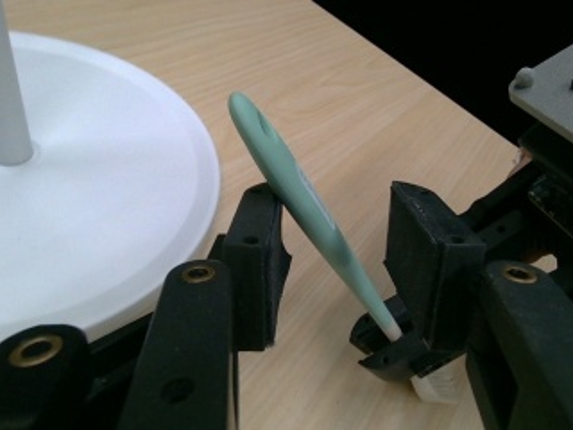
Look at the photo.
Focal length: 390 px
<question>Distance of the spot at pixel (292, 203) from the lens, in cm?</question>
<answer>10.0</answer>
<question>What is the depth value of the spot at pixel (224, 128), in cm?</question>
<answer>28.1</answer>
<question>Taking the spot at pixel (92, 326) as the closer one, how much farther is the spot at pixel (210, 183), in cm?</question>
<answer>6.6</answer>
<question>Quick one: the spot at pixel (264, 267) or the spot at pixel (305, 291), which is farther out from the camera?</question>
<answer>spot at pixel (305, 291)</answer>
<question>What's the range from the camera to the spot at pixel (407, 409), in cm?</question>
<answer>19.2</answer>
